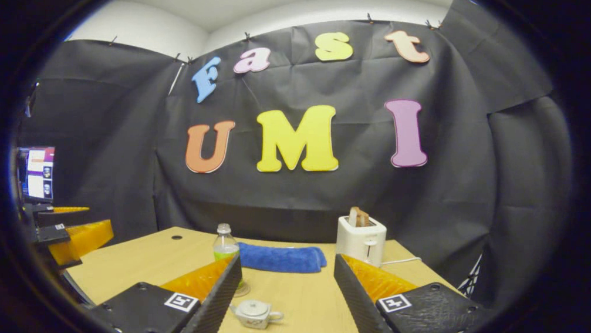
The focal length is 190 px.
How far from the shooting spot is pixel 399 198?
2.306 ft

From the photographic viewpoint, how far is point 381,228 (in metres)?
0.536

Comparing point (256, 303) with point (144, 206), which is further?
point (144, 206)

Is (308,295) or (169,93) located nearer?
(308,295)

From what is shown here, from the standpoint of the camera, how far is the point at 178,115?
1.060 metres

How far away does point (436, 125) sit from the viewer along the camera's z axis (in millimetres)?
647

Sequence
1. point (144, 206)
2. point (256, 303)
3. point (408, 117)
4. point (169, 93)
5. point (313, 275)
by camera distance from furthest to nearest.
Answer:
point (169, 93) > point (144, 206) > point (408, 117) > point (313, 275) > point (256, 303)

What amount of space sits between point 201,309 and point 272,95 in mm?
969

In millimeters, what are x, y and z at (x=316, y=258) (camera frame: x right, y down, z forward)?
(77, 366, 613)

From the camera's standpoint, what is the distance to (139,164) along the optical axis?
0.904 meters

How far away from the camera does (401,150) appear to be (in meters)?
0.694

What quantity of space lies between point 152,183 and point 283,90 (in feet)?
3.293

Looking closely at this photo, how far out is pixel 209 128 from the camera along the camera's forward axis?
3.219ft

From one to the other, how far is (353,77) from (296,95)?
289 millimetres

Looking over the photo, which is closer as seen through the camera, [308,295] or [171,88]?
[308,295]

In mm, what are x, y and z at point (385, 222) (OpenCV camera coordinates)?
(381, 253, 721)

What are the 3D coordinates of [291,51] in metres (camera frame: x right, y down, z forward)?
(-0.009, -0.726, 0.905)

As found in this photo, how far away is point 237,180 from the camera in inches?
35.24

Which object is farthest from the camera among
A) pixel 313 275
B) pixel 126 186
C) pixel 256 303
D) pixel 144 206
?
pixel 144 206

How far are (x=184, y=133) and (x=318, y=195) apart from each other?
0.905 m

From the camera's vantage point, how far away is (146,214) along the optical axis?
0.919 m

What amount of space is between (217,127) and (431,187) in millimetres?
1069

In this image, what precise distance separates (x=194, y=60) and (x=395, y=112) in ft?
4.717
